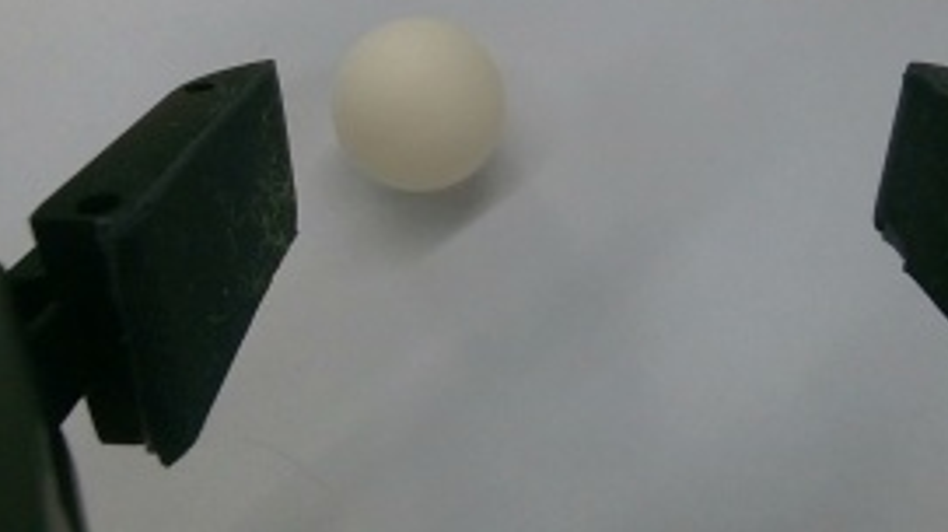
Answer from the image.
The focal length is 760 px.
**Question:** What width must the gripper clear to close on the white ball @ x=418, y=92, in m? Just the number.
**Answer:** 0.037

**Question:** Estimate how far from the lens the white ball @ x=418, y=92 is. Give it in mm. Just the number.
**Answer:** 163

